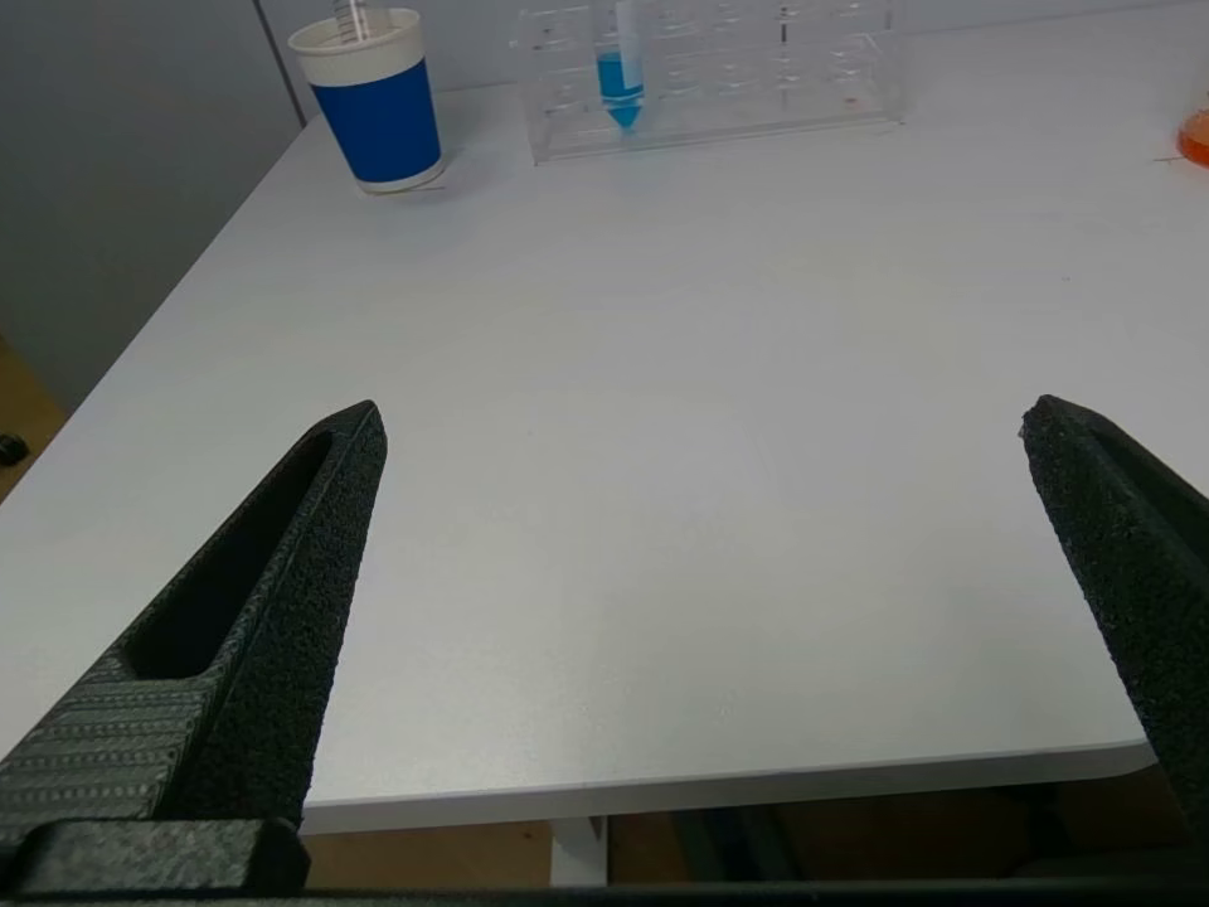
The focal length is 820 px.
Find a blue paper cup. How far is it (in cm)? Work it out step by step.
Pixel: (364, 73)
Endpoints: (325, 115), (430, 87)
Apparent size = sqrt((430 - 325)^2 + (115 - 87)^2) = 109 px
Actual size ≈ 6.4 cm
Distance = focal length * actual size / apparent size = 820 * 6.4 / 109 = 48.1 cm
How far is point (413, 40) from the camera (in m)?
0.468
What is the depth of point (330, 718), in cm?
24.0
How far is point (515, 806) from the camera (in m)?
0.222
